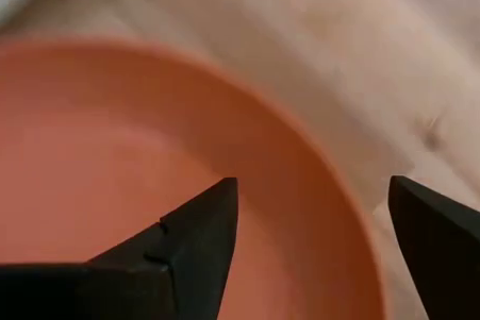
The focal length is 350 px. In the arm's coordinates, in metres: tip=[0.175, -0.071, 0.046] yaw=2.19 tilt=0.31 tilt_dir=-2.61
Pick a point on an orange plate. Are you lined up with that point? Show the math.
Orange plate: at (93, 129)
Going straight down, the gripper lands at: (304, 162)
Gap right in the image ≈ -0.099 m
Gap up in the image ≈ 0.016 m
Image right, in the arm's axes = (cos(yaw), sin(yaw)) = (cos(2.19), sin(2.19)) = (-0.580, 0.814)
Image up, in the arm's axes = (-sin(yaw), cos(yaw)) = (-0.814, -0.580)
Move = gap right × image right + gap up × image up = -0.099 × (-0.580, 0.814) + 0.016 × (-0.814, -0.580) = (0.044, -0.090) m
Target = tip + move = (0.175, -0.071) + (0.044, -0.090) = (0.219, -0.161) m
Length of the move = √(0.044² + (-0.090)²) = 0.100 m
Lined up (within 0.02 m)? 0.100 ≥ 0.02, so no
